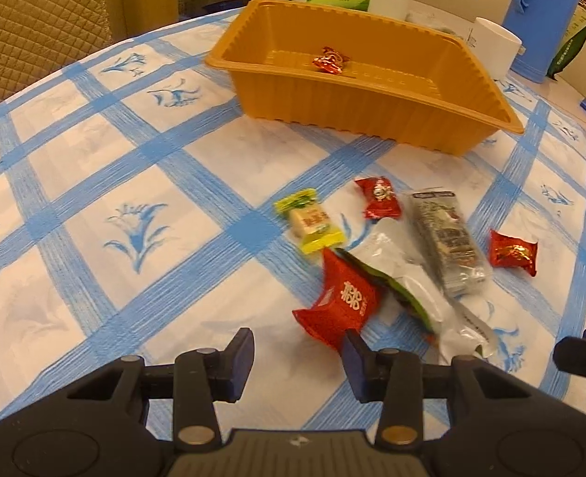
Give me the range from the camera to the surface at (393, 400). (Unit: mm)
~72 millimetres.
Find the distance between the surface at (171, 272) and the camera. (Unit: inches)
~8.1 inches.
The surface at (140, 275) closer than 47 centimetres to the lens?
Yes.
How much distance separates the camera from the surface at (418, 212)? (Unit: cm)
~23.5 centimetres.
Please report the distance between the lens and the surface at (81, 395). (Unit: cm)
~6.8 centimetres.
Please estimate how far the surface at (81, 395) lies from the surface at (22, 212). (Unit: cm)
~23.3 centimetres.
